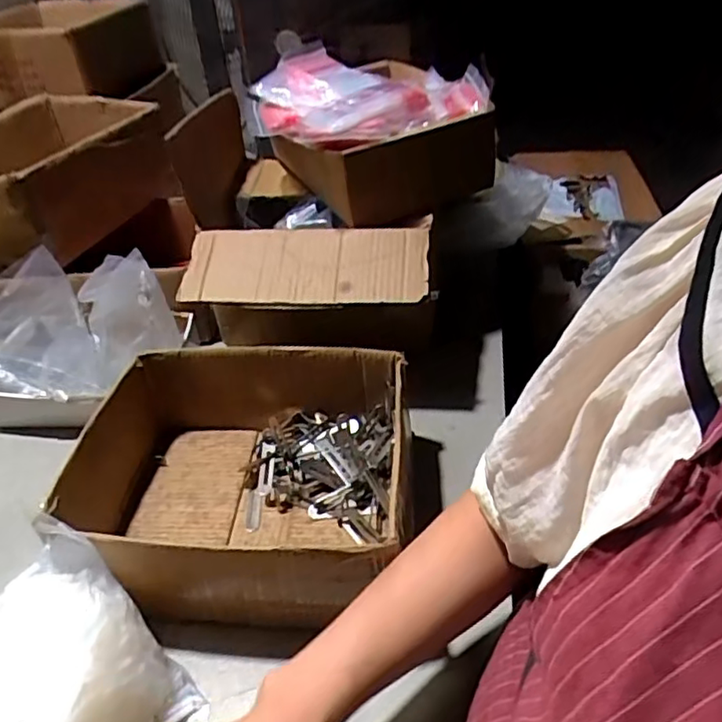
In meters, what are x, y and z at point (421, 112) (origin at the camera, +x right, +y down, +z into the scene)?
(0.075, -0.312, 0.785)

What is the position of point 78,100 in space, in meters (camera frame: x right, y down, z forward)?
(-0.506, -0.467, 1.118)

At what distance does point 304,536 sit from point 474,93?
1.957 ft

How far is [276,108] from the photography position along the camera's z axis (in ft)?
2.897

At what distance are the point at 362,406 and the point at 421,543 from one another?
0.288 m

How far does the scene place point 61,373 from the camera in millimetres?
799

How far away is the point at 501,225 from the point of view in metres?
1.083

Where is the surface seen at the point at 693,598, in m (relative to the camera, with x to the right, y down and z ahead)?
(0.115, 0.082, 0.216)

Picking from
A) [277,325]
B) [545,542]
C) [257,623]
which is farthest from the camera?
[277,325]

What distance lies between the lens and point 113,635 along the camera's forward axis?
48.6 centimetres

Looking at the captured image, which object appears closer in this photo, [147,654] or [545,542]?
[545,542]

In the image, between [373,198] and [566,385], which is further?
[373,198]

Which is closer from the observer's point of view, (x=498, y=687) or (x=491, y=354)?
(x=498, y=687)

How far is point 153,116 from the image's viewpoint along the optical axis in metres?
1.148

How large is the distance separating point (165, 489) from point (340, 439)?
0.205m

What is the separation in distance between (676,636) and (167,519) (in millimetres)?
548

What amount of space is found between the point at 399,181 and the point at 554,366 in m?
0.519

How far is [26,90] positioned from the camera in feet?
3.478

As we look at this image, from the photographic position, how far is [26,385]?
789 mm

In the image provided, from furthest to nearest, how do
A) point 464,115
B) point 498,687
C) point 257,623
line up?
point 464,115, point 257,623, point 498,687

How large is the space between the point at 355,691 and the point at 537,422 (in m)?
0.219

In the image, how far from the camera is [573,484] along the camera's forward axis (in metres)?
0.328

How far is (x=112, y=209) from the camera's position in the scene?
3.369ft
